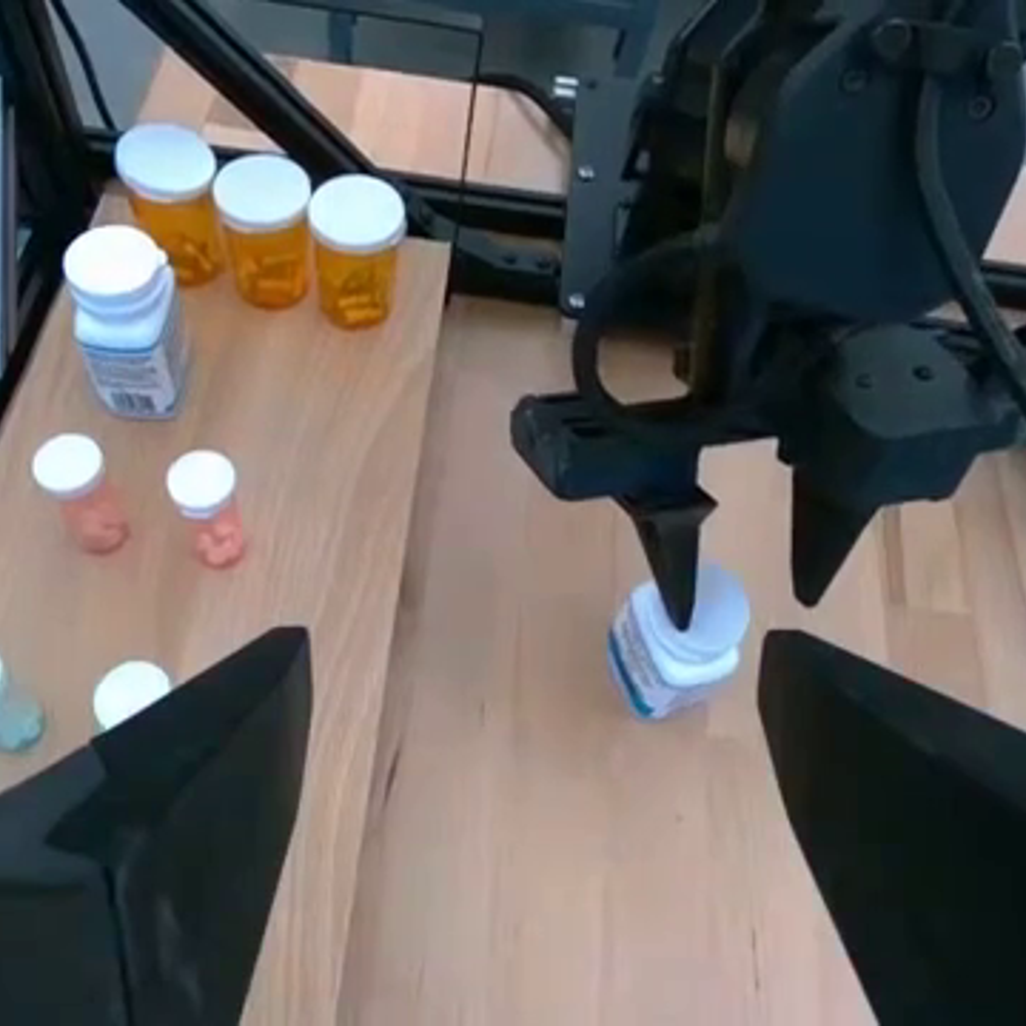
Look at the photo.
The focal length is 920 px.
(1) Pushing the white cap @ 260,186 leftward: does that bring it nearer the image centre?
[A] no [B] yes
Solution: A
(2) Would nudging the camera leftward bring the white cap @ 260,186 closer to the middle of the view?
[A] no [B] yes
Solution: B
(3) With x growing to the right, is centre_x minus the white bottle @ 115,266's x greater than zero?
[A] yes [B] no
Solution: A
